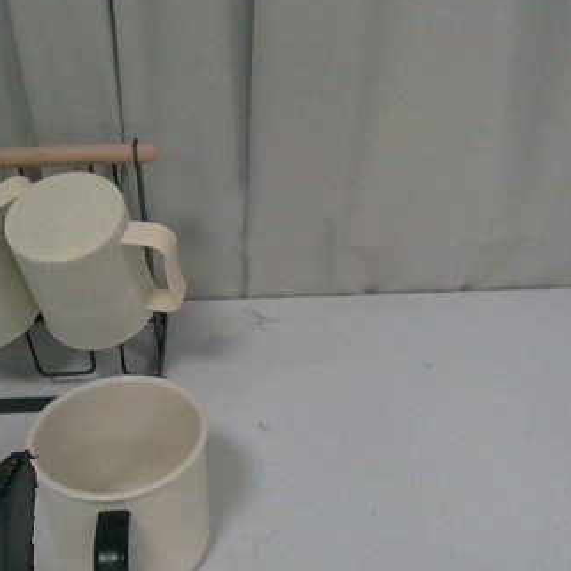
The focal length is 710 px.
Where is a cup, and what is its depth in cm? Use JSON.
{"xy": [117, 447], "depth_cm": 43.6}
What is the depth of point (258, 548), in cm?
40.8
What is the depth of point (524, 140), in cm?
55.4
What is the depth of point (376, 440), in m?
0.49
